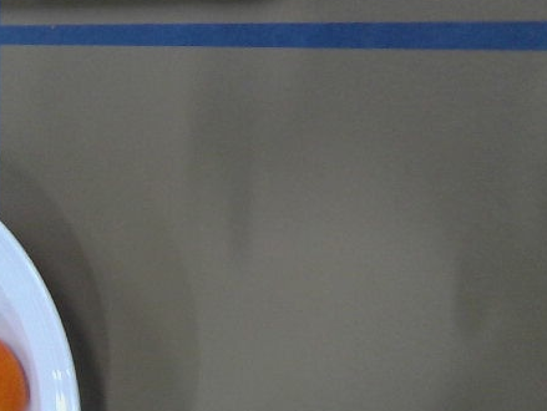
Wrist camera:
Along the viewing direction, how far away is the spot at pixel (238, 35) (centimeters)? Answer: 25.3 cm
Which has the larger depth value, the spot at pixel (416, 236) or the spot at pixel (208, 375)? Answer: the spot at pixel (208, 375)
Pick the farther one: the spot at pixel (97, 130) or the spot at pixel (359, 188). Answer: the spot at pixel (97, 130)
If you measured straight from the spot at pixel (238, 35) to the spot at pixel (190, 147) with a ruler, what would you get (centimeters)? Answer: 5.5 cm
